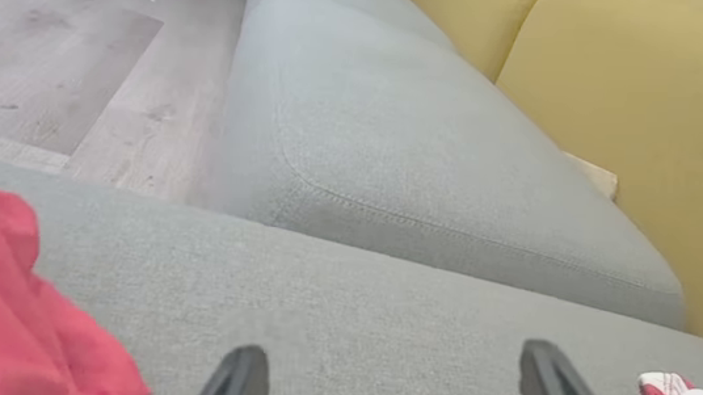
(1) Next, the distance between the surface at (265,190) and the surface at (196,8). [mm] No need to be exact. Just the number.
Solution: 2235
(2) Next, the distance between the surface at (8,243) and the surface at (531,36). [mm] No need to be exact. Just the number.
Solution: 1530
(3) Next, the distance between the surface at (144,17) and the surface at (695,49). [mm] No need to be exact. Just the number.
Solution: 1791
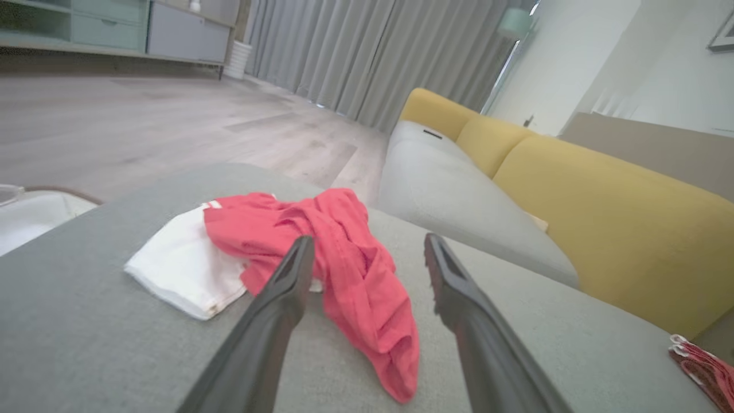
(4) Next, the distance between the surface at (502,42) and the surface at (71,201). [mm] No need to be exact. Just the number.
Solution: 4025
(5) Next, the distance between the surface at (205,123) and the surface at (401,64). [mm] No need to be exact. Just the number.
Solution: 2685
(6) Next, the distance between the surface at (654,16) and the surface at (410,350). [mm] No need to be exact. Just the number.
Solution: 2352
